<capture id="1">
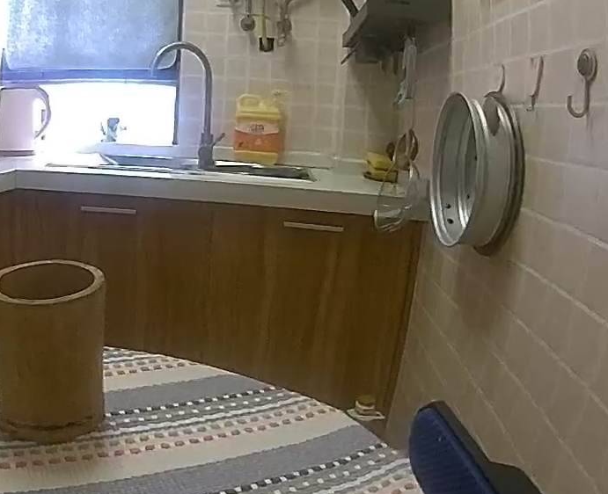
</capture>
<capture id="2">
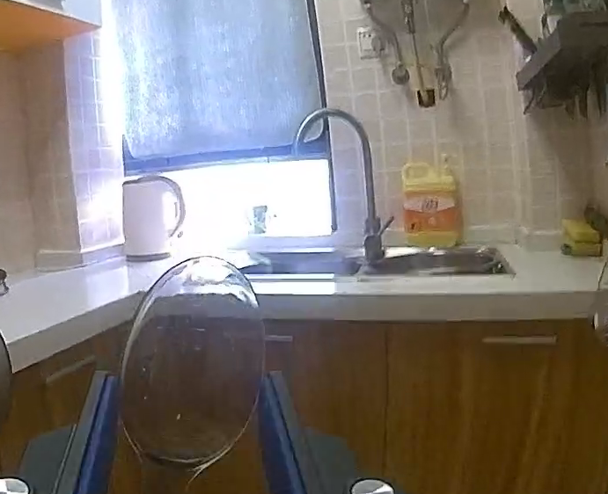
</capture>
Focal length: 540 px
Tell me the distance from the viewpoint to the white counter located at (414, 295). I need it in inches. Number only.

37.5

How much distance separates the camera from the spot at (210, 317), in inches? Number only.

4.6

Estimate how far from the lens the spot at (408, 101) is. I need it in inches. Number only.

57.6

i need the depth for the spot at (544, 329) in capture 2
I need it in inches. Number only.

35.5

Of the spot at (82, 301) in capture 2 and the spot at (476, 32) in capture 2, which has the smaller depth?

spot at (82, 301) in capture 2

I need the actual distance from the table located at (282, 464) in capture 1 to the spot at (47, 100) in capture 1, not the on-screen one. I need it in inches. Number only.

62.9

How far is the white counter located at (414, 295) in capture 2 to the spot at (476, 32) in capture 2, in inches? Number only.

33.1

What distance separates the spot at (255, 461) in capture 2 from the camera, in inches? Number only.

43.1

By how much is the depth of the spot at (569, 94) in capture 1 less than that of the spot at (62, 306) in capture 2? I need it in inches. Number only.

14.2

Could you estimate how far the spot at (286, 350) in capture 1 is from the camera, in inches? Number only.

53.4

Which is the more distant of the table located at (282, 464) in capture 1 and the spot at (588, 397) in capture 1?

spot at (588, 397) in capture 1

